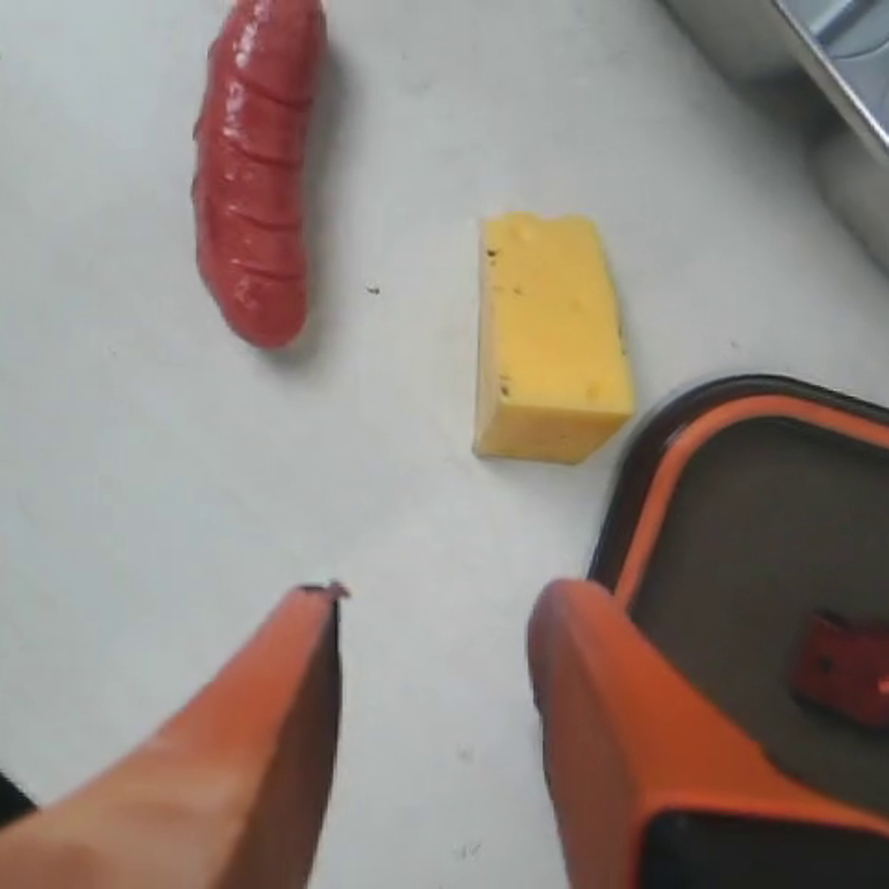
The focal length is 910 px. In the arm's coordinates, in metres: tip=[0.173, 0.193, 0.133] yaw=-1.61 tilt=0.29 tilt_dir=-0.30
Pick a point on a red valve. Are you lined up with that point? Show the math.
Red valve: at (858, 673)
Going straight down, the gripper lands at: (401, 477)
Gap right in the picture ~ 0.136 m
Gap up in the picture ~ -0.057 m
Picture right, in the arm's axes = (cos(yaw), sin(yaw)) = (cos(-1.61), sin(-1.61)) = (-0.039, -0.999)
Picture up, in the arm's axes = (-sin(yaw), cos(yaw)) = (0.999, -0.039)
Move = gap right * picture right + gap up * picture up = 0.136 * (-0.039, -0.999) + (-0.057) * (0.999, -0.039) = (-0.062, -0.134) m
New position = tip + move = (0.173, 0.193) + (-0.062, -0.134) = (0.111, 0.059) m
Distance to move = sqrt((-0.062)**2 + (-0.134)**2) = 0.148 m
Lined up (within 0.02 m)? 0.148 >= 0.02, so no
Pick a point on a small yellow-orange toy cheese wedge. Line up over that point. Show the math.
Small yellow-orange toy cheese wedge: at (552, 334)
Going straight down, the gripper lands at: (401, 477)
Gap right in the picture ~ 0.036 m
Gap up in the picture ~ 0.041 m
Picture right, in the arm's axes = (cos(yaw), sin(yaw)) = (cos(-1.61), sin(-1.61)) = (-0.039, -0.999)
Picture up, in the arm's axes = (-sin(yaw), cos(yaw)) = (0.999, -0.039)
Move = gap right * picture right + gap up * picture up = 0.036 * (-0.039, -0.999) + 0.041 * (0.999, -0.039) = (0.040, -0.038) m
New position = tip + move = (0.173, 0.193) + (0.040, -0.038) = (0.213, 0.155) m
Distance to move = sqrt(0.040**2 + (-0.038)**2) = 0.055 m
Lined up before the move (within 0.02 m)? 0.055 >= 0.02, so no
